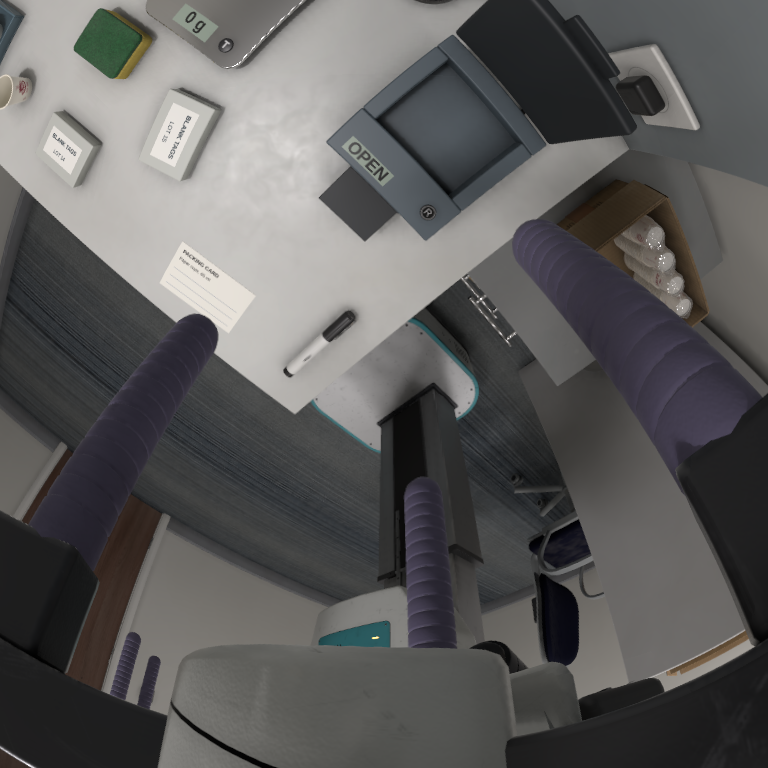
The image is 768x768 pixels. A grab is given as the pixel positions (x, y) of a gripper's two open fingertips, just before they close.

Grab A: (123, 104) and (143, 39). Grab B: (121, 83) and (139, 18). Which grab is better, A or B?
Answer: B

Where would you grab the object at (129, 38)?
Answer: [[99, 73], [133, 12]]

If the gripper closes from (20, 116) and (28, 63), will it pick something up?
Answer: Yes

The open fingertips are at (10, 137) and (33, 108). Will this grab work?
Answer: No

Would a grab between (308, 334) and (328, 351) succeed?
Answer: Yes

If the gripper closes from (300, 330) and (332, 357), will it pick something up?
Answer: Yes

